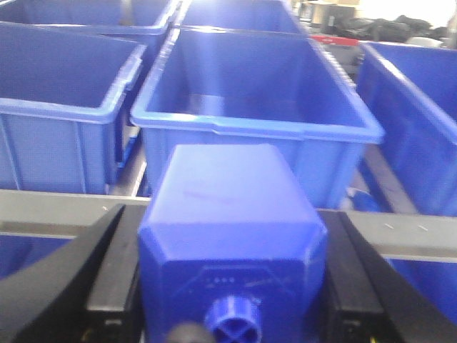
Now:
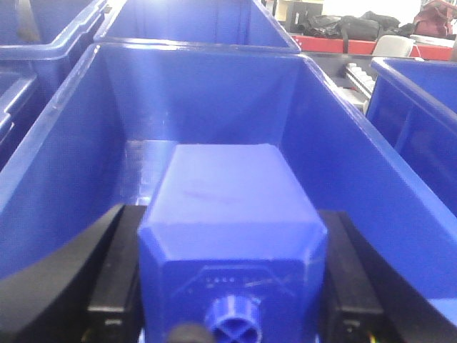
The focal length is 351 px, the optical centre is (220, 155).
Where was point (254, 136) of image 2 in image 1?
[276, 97]
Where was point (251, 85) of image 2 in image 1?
[275, 59]
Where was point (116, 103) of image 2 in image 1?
[183, 69]
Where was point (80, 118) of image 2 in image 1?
[169, 68]
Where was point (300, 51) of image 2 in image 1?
[310, 36]
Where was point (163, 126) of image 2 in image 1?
[214, 86]
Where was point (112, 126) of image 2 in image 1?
[180, 84]
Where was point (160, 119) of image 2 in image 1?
[211, 81]
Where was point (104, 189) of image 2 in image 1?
hidden
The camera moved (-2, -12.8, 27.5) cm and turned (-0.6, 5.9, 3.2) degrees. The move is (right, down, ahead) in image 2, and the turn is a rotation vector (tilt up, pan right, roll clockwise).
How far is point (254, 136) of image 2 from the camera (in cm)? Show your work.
Match in image 1: (276, 97)
Lens distortion: small
Corrected for the turn = (276, 97) rotated by (0.6, -5.9, -3.2) degrees = (236, 92)
Shift in y = 92 − 136 = -44 px
Pixels from centre = 92 − 155 = -63 px
Depth = (focal length × move down − pixels from centre × move ahead) ÷ shift = (351 × (-12.8) − (-63) × 27.5) ÷ (-44) = (-4492.8 − (-1732.5)) ÷ (-44) = -2760.3 ÷ (-44) = 62.7 cm
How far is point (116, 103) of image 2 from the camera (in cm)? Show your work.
Match in image 1: (183, 69)
Lens distortion: small
Corrected for the turn = (183, 69) rotated by (0.6, -5.9, -3.2) degrees = (141, 67)
Shift in y = 67 − 103 = -36 px
Pixels from centre = 67 − 155 = -88 px
Depth = (focal length × move down − pixels from centre × move ahead) ÷ shift = (351 × (-12.8) − (-88) × 27.5) ÷ (-36) = (-4492.8 − (-2420)) ÷ (-36) = -2072.8 ÷ (-36) = 57.6 cm
